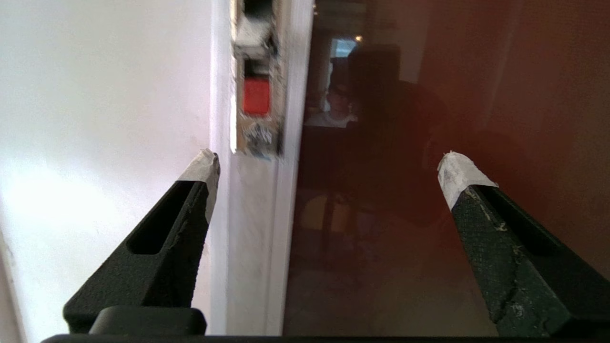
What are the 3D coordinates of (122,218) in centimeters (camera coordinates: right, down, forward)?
(-32.4, 8.2, 53.3)

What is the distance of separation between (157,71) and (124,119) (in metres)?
0.101

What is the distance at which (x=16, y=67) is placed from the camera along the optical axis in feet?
1.654

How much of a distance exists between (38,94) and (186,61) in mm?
294

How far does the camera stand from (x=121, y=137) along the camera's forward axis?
0.491 metres

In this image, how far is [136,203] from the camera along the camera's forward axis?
517 mm

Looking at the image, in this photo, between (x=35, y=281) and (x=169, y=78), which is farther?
(x=35, y=281)

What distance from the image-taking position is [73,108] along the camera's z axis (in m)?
0.499

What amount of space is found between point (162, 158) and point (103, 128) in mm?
116

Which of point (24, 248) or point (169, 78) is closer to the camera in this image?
point (169, 78)

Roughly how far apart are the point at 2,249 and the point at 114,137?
411 millimetres

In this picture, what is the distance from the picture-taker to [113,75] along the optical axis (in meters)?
0.464

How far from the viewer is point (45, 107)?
512mm

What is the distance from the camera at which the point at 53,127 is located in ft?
1.706

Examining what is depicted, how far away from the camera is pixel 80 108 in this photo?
496mm

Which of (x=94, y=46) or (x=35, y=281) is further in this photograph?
(x=35, y=281)

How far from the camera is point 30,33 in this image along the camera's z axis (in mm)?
480

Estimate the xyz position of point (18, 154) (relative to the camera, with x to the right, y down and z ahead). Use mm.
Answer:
(-528, -32, 554)

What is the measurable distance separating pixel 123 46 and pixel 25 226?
0.440m

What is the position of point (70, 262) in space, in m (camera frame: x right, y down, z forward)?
(-0.462, 0.178, 0.591)

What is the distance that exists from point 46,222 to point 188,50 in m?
0.457
